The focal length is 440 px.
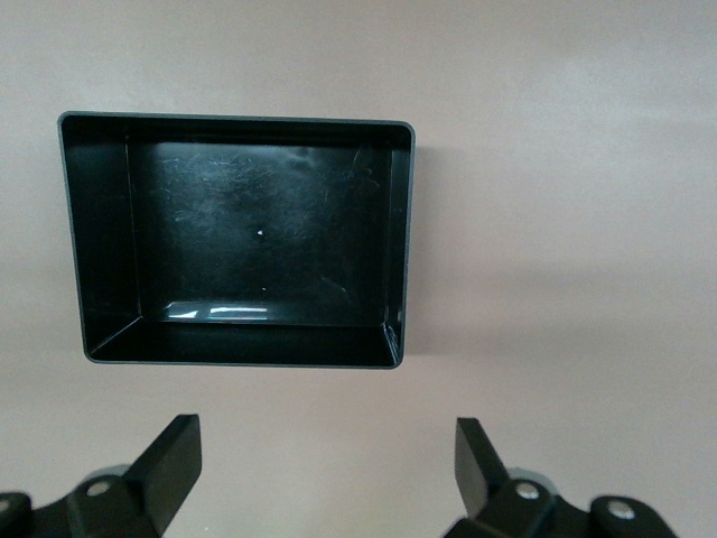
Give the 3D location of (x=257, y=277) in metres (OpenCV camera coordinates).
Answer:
(-0.125, 0.008, 0.521)

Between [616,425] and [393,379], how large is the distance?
0.31 meters

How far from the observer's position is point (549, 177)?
502 millimetres

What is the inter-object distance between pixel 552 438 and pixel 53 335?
25.85 inches

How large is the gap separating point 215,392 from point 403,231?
324mm

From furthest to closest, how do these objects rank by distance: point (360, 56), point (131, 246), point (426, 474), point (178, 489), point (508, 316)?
point (426, 474) → point (508, 316) → point (131, 246) → point (360, 56) → point (178, 489)

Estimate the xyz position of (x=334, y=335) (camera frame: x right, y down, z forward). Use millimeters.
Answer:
(-32, 77, 513)

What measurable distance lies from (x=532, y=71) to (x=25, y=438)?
773 millimetres

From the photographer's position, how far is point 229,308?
20.79 inches

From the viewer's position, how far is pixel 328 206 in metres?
0.50

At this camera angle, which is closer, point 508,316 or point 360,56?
point 360,56

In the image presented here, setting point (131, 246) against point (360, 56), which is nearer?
point (360, 56)

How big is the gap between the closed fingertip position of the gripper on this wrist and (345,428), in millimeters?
430

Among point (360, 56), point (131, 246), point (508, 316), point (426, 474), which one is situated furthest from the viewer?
point (426, 474)

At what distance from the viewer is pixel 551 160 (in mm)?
498

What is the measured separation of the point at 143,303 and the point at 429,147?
38.7 centimetres

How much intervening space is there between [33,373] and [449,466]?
553mm

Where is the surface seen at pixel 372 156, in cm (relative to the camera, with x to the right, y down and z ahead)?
(1.3, -13.0, 49.2)

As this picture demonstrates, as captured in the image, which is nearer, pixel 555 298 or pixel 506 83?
pixel 506 83

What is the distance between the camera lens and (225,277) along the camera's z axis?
1.706 ft

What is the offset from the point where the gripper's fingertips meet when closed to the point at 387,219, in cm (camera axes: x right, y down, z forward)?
(4.1, -12.0, 34.4)

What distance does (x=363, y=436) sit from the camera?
1.872 feet

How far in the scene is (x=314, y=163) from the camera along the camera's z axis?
49.3 cm

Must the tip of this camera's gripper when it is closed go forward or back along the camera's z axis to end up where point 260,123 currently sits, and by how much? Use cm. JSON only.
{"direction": "forward", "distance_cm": 24.4}

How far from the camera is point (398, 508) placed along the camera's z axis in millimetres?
596

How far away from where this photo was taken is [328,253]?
1.694ft

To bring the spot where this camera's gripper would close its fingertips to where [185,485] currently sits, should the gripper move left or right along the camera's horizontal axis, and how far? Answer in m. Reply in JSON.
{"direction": "left", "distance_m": 0.046}
